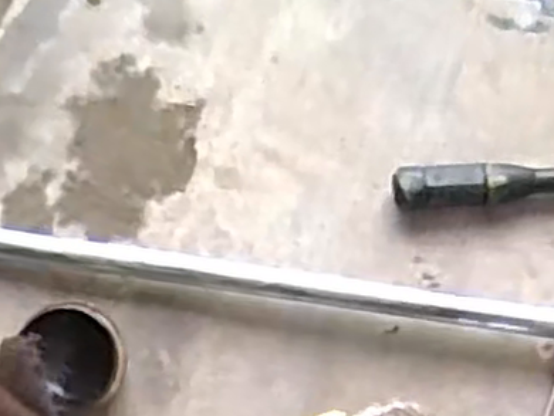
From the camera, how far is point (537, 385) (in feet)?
1.66

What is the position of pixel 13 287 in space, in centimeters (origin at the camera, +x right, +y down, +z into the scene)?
(-14.1, 4.3, 53.9)

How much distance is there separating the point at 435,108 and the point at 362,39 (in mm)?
59

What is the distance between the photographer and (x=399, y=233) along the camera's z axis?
0.54 metres

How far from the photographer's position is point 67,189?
1.824 ft

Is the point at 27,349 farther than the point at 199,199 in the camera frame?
No

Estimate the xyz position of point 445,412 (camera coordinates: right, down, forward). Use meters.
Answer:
(0.088, 0.108, 0.508)

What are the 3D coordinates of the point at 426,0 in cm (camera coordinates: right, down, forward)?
(8.6, -11.9, 56.6)

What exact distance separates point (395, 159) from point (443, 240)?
0.173ft

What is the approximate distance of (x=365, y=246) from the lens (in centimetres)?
53.6

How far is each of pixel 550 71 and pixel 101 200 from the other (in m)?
0.26

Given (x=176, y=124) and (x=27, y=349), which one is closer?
(x=27, y=349)

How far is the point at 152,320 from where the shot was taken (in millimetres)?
530

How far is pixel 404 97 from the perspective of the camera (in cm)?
55.4

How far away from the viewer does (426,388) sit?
1.680 feet

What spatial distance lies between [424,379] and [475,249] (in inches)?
3.05

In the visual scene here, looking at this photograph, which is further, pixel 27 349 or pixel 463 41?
pixel 463 41

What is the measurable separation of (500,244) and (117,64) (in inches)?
9.40

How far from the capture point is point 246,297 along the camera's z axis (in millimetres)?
535

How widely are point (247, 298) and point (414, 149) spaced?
4.87 inches

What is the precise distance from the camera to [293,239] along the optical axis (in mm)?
541
